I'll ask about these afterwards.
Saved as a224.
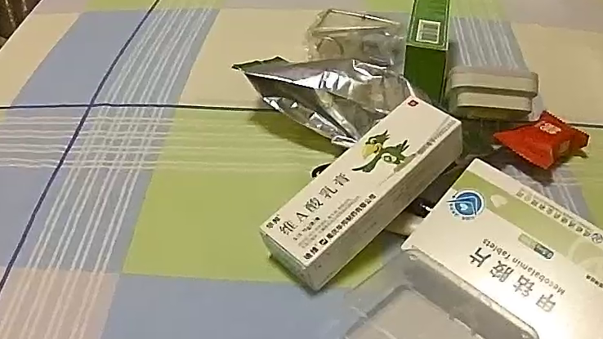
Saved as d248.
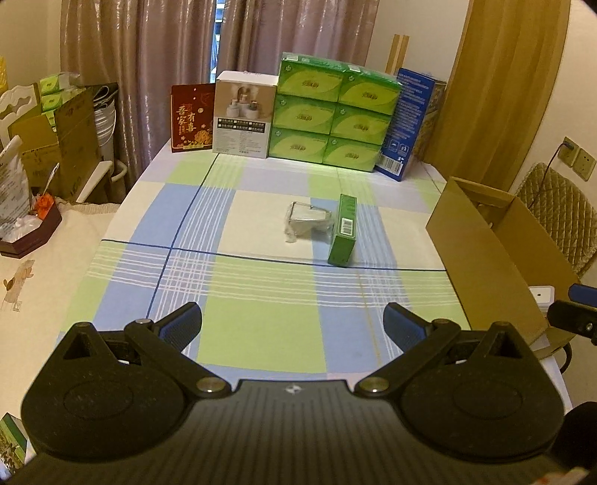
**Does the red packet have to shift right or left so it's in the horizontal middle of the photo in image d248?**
Right.

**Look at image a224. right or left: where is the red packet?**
Right.

